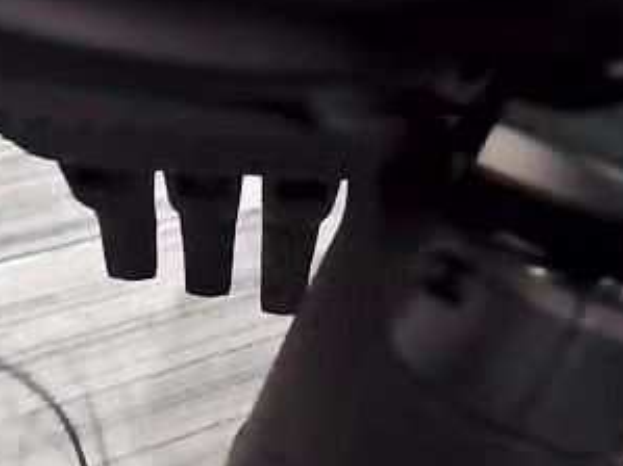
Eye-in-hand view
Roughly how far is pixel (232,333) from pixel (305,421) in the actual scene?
~600 millimeters.
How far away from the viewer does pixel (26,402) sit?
~589 millimeters.
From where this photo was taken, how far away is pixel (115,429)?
~603 millimeters.
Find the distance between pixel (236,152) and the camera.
~71 millimeters.
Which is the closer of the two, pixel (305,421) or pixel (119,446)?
Pixel (305,421).
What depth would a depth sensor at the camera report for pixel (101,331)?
~626 millimeters.
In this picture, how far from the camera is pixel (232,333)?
~659 millimeters.
